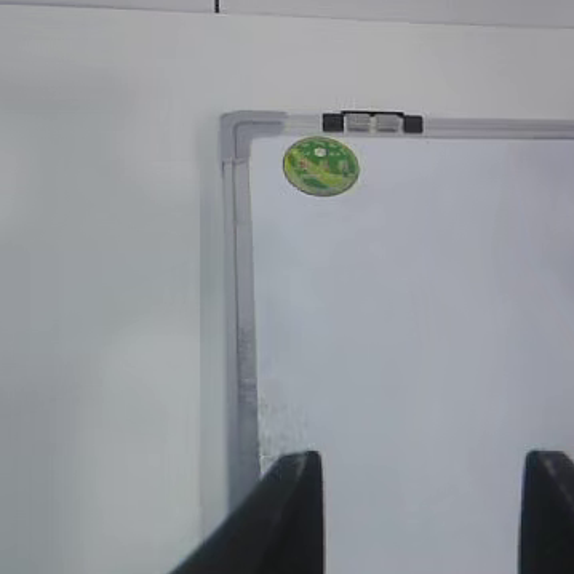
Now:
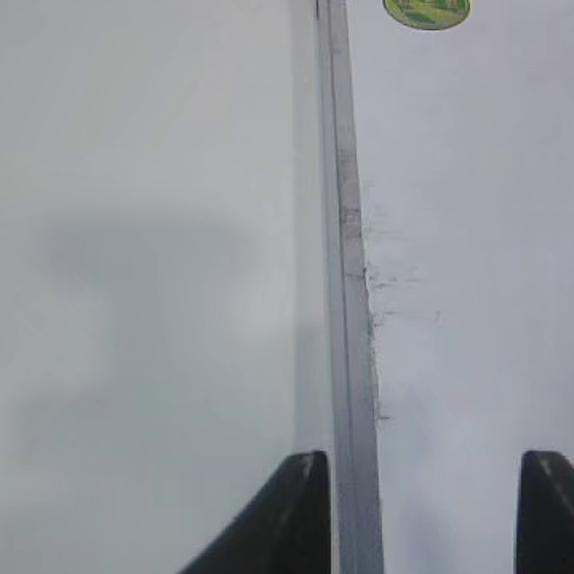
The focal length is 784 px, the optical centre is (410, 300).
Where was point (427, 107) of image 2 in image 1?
[318, 278]
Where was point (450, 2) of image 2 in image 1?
[341, 165]
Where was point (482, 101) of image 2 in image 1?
[365, 270]
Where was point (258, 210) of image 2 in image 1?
[170, 384]
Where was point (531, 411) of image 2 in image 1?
[393, 573]
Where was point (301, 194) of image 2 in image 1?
[207, 367]
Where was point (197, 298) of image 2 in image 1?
[117, 475]
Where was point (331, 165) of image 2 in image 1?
[234, 339]
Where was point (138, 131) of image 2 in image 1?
[61, 307]
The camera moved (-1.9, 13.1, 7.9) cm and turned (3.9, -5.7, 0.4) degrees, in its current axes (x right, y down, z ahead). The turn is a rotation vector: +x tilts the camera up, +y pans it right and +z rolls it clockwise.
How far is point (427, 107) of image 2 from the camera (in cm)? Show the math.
In image 1: (318, 278)
Lens distortion: small
Corrected for the turn = (318, 278) rotated by (-3.9, 5.7, -0.4) degrees = (396, 332)
Parallax in y = 332 - 107 = 225 px
Pixels from centre = 332 - 300 = 32 px
Depth = (focal length * move down - pixels from centre * move ahead) / parallax = (784 * 13.1 - 32 * 7.9) / 225 = (10270.4 - 252.8) / 225 = 10017.6 / 225 = 44.5 cm
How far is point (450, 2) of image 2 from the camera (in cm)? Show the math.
In image 1: (341, 165)
Lens distortion: small
Corrected for the turn = (341, 165) rotated by (-3.9, 5.7, -0.4) degrees = (419, 220)
Parallax in y = 220 - 2 = 218 px
Pixels from centre = 220 - 300 = -80 px
Depth = (focal length * move down - pixels from centre * move ahead) / parallax = (784 * 13.1 - (-80) * 7.9) / 218 = (10270.4 - (-632)) / 218 = 10902.4 / 218 = 50.0 cm
